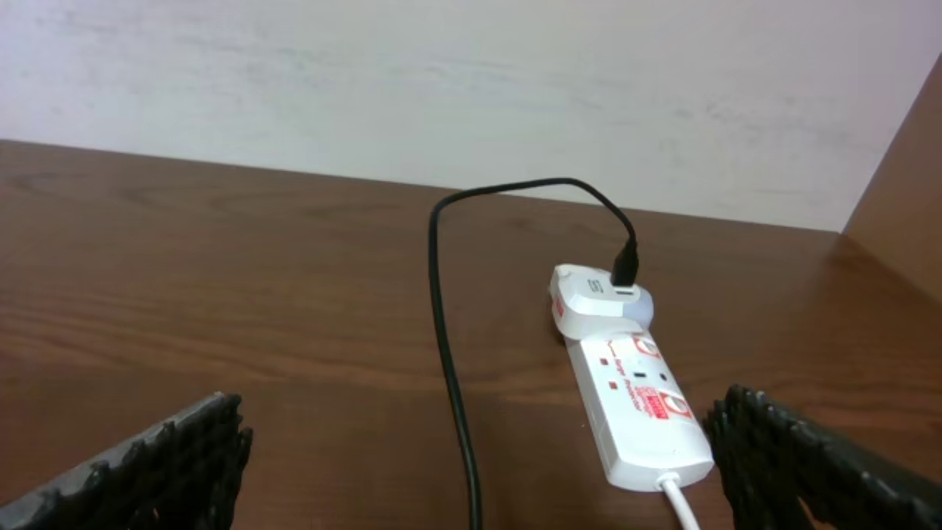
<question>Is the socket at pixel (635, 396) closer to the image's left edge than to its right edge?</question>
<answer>no</answer>
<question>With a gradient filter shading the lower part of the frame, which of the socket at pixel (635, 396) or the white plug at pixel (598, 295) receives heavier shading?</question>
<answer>the socket</answer>
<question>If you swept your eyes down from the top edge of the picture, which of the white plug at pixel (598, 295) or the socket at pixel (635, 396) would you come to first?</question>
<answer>the white plug</answer>
